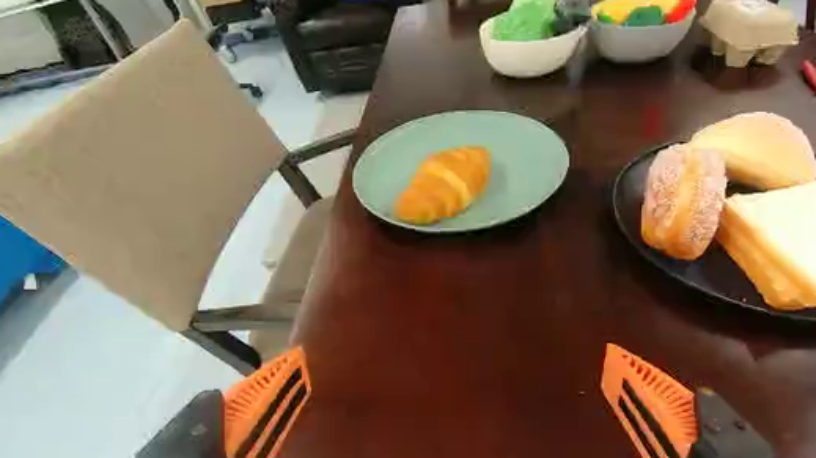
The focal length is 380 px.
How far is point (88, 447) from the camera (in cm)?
106.1
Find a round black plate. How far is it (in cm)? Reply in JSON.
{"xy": [703, 277], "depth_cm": 32.0}
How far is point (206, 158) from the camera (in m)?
0.593
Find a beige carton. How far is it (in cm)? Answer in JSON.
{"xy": [752, 25], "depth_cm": 54.0}
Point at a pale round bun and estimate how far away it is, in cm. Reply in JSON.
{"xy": [758, 148], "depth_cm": 35.4}
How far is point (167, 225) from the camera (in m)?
0.517
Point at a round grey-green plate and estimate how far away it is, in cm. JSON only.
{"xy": [527, 172], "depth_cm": 43.8}
